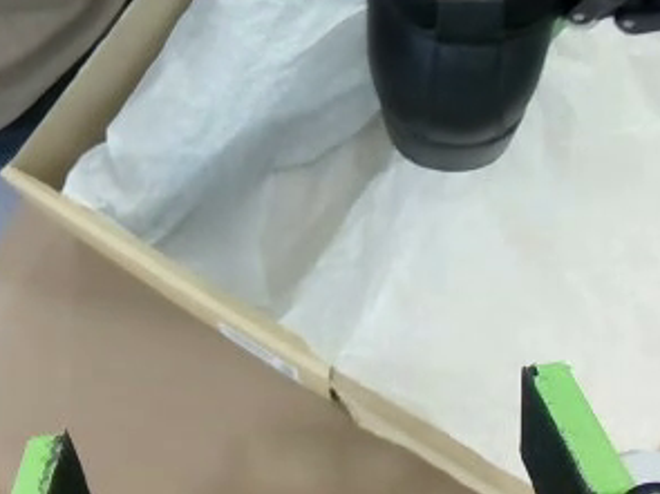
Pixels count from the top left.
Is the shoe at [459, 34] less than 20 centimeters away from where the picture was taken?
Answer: nope
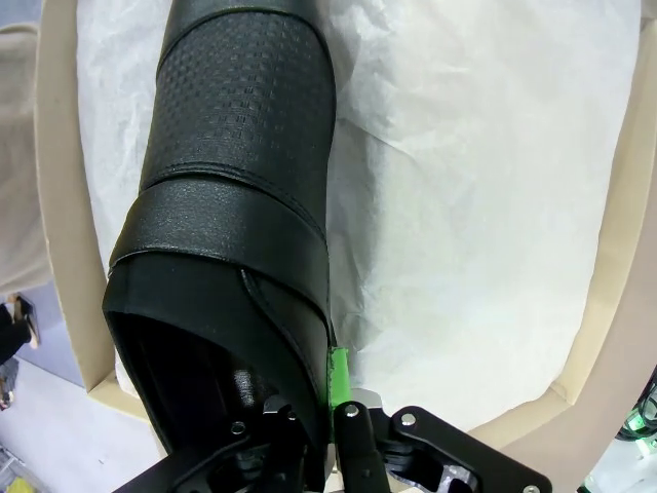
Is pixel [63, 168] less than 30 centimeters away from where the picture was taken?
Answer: yep
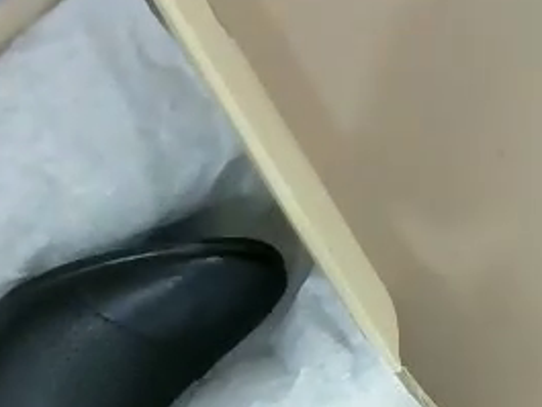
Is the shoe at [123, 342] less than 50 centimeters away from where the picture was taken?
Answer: yep
